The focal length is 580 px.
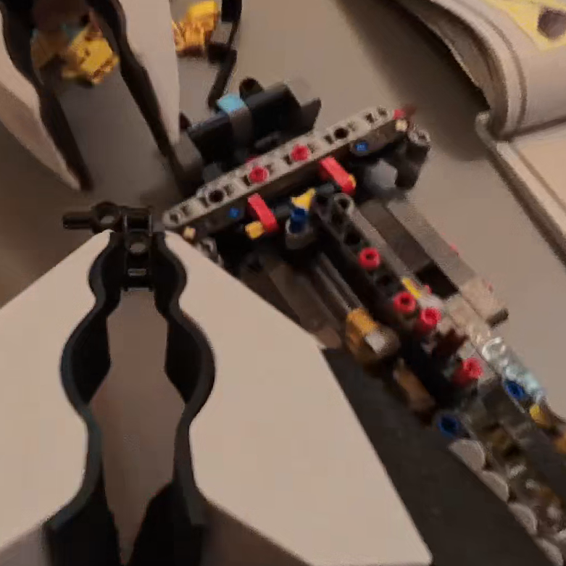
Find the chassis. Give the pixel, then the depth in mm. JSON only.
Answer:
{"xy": [428, 356], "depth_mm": 167}

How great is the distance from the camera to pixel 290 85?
0.22m

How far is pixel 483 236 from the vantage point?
0.23m

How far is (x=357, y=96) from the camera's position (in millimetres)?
258

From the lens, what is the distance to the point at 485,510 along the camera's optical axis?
0.252 ft

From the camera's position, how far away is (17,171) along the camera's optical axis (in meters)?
0.23

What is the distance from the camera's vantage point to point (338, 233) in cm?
18.4

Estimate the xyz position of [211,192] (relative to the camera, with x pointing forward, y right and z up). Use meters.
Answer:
(0.197, -0.026, 0.031)

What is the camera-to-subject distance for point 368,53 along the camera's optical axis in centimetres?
27.0

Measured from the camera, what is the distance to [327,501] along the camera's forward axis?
0.241 ft
